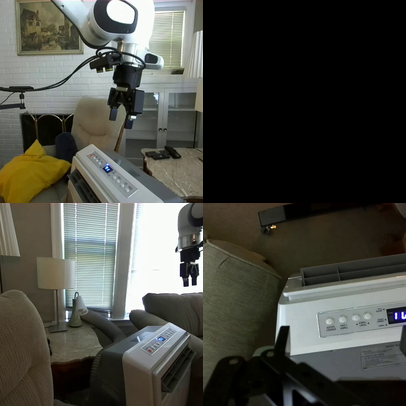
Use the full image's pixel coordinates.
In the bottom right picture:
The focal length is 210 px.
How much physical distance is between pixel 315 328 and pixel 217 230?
105.1 cm

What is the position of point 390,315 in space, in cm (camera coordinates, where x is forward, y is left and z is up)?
(39.3, -16.3, -2.1)

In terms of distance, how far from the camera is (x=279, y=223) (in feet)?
3.872

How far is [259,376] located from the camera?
4.41 inches

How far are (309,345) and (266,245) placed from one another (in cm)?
92.1

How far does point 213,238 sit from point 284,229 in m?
0.451

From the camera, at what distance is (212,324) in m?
0.535

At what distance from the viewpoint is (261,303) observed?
55.8 centimetres

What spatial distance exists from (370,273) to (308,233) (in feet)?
2.643

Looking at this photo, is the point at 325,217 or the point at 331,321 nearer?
the point at 331,321

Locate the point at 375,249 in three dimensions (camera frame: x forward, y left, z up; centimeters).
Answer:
(116.7, -40.0, 31.0)

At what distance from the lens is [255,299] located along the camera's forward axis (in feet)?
1.790

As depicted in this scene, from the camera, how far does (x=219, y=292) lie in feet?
1.715

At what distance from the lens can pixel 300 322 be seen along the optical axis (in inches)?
16.03

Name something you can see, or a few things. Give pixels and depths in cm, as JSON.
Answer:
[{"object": "single display", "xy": [397, 315], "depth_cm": 39.2}]

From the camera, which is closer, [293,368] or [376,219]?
[293,368]

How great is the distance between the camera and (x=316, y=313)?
404mm

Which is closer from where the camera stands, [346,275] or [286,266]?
[346,275]
